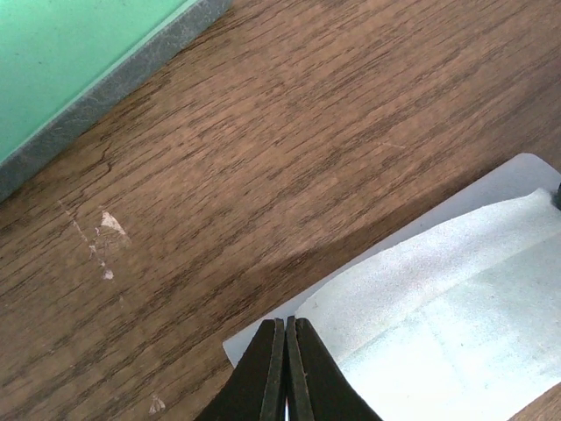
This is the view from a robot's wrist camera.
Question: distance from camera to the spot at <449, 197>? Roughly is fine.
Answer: Roughly 14 cm from the viewpoint.

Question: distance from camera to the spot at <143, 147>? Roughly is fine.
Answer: Roughly 12 cm from the viewpoint.

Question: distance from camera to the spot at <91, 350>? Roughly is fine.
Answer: Roughly 12 cm from the viewpoint.

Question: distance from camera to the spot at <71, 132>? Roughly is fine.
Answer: Roughly 11 cm from the viewpoint.

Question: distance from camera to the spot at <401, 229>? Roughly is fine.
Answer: Roughly 13 cm from the viewpoint.

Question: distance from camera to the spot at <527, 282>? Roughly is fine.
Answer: Roughly 13 cm from the viewpoint.

